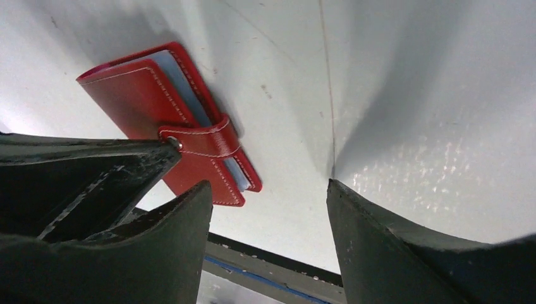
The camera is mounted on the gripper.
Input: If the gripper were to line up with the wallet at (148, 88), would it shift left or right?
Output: Left!
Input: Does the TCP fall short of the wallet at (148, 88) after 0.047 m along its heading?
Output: no
